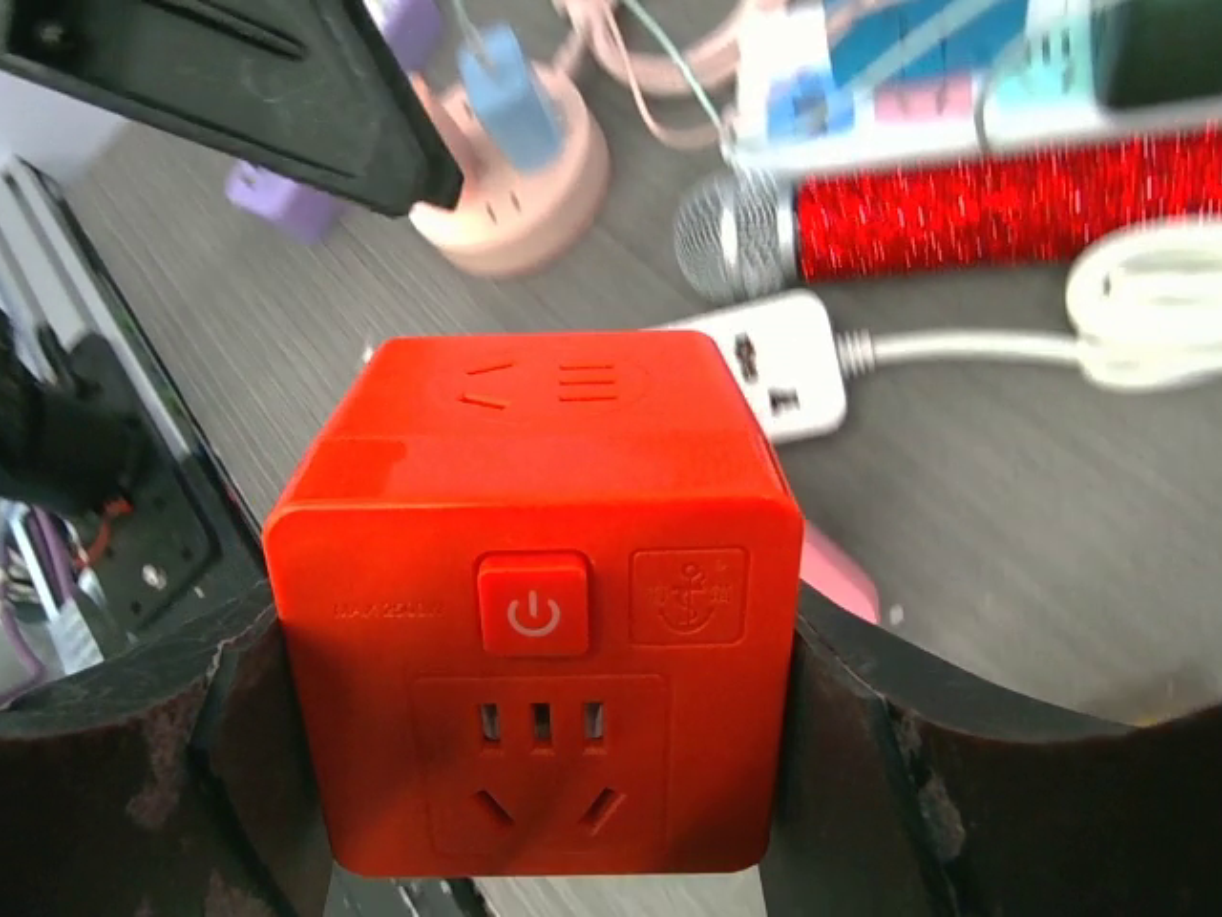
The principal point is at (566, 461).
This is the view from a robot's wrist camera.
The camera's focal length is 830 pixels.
[request] Relative to the camera, what is the 3D location of the power button? Give three values in inches along the axes x forward, y left, z up.
[reply] [3.4, 0.2, -0.5]
[request] What would the coordinates of the red adapter be in the camera's reference frame (x forward, y left, z up), in inches?
[reply] [3.4, 0.1, -0.3]
